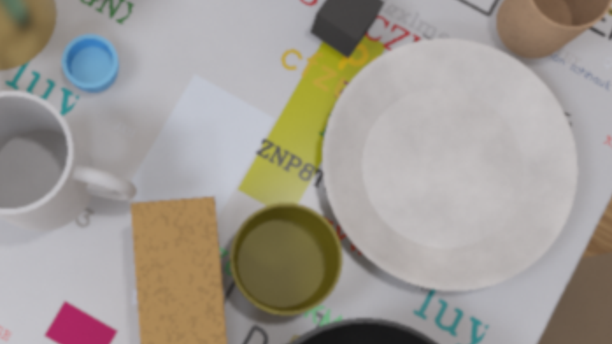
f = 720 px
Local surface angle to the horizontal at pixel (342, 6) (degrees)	0
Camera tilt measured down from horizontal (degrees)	76
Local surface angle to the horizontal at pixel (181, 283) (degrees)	0
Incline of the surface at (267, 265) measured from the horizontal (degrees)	0
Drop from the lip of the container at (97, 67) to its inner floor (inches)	0.5
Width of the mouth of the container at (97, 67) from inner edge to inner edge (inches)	1.3
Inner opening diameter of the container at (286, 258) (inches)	2.8
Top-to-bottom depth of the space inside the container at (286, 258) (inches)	1.5
